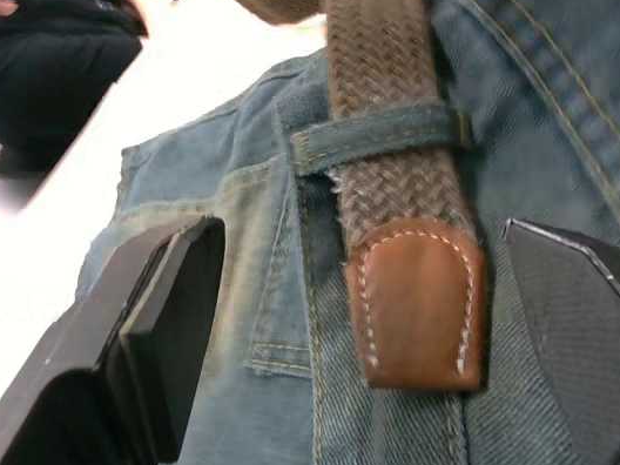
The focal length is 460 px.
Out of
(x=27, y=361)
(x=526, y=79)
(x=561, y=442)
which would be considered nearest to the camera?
(x=27, y=361)

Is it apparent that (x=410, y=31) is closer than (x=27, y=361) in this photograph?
No

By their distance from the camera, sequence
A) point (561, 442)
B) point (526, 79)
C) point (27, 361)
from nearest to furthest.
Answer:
point (27, 361)
point (561, 442)
point (526, 79)

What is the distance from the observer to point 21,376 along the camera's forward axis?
0.057 meters

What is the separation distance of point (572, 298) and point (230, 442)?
0.103m

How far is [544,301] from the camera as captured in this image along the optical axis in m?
0.082

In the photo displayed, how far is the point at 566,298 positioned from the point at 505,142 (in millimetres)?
53

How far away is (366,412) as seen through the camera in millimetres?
104

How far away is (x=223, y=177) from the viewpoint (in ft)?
0.680

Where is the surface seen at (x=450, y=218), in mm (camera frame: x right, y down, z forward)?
(32, -3, 105)

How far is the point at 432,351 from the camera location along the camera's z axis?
96mm

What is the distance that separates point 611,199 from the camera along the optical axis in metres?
0.095

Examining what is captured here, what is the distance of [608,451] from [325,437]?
61 millimetres

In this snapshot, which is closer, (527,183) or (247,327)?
(527,183)

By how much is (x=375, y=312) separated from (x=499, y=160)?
52 mm

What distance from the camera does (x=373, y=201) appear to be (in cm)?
11.1

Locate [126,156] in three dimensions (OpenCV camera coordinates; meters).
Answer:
(-0.119, -0.049, 0.304)

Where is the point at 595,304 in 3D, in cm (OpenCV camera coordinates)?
(4.4, 1.1, 6.9)

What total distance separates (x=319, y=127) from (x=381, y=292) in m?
0.049

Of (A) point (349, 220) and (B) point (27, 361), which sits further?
(A) point (349, 220)

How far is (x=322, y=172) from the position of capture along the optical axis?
0.124m

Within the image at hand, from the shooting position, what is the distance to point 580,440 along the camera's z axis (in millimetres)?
71

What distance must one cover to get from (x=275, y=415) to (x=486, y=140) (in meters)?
0.094
